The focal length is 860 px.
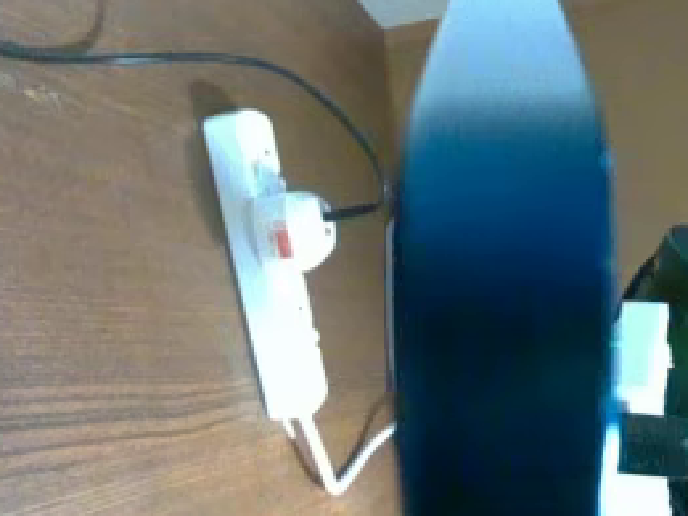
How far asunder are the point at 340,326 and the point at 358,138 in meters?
0.211

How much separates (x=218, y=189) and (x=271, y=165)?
41mm

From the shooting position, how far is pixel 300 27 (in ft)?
2.589

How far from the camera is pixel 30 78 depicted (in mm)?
435

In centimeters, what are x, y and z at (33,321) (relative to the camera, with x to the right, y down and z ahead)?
(-13.1, 2.9, 40.3)

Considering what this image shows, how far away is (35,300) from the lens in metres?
0.407

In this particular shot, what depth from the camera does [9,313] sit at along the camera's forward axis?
15.43 inches

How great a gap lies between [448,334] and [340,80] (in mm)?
838

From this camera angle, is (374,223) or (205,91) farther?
(374,223)

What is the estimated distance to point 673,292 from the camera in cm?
24.4

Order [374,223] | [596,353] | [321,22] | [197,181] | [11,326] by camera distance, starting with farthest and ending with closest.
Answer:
[374,223], [321,22], [197,181], [11,326], [596,353]

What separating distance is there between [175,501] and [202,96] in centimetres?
26.0

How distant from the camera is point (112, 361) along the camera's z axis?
0.450 metres

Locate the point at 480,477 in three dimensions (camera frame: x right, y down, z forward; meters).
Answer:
(0.008, 0.013, 0.050)

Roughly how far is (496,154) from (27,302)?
0.378m

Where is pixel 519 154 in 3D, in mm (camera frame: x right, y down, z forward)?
(11, -7, 54)

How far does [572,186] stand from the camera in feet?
0.171

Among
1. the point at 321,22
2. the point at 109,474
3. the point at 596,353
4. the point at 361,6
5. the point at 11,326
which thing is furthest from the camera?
the point at 361,6

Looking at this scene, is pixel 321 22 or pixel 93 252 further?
pixel 321 22

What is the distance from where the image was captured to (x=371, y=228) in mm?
893

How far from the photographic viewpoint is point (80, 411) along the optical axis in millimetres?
419

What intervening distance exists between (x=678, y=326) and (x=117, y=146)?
13.24 inches
